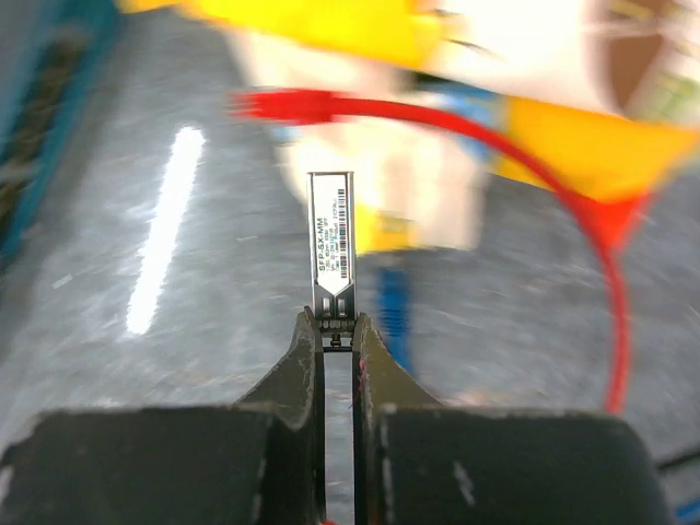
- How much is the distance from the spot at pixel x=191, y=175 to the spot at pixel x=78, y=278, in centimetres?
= 8.5
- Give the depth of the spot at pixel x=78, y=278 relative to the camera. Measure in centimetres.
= 22.5
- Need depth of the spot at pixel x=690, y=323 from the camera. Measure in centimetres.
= 22.5
